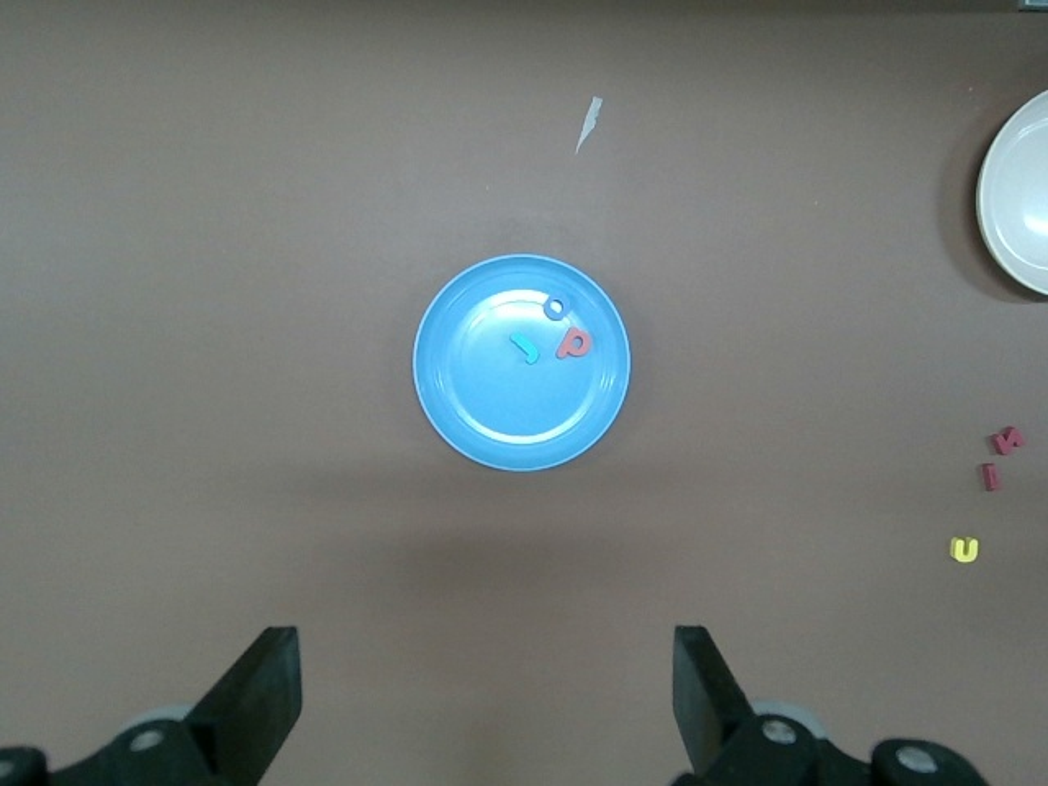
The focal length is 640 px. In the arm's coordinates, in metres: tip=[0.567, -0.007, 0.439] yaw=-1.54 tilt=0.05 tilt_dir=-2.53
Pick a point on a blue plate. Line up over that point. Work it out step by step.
Blue plate: at (521, 344)
Spot straight below the gripper: (505, 406)
Offset right in the picture ≈ 0.016 m
Offset up in the picture ≈ 0.057 m
Picture right, in the arm's axes = (cos(yaw), sin(yaw)) = (cos(-1.54), sin(-1.54)) = (0.031, -1.000)
Picture up, in the arm's axes = (-sin(yaw), cos(yaw)) = (1.000, 0.031)
Move = offset right × picture right + offset up × picture up = 0.016 × (0.031, -1.000) + 0.057 × (1.000, 0.031) = (0.057, -0.014) m
Goal = tip + move = (0.567, -0.007) + (0.057, -0.014) = (0.624, -0.021) m
Length of the move = √(0.057² + (-0.014)²) = 0.059 m
Already lined up (within 0.02 m)? 0.059 ≥ 0.02, so no
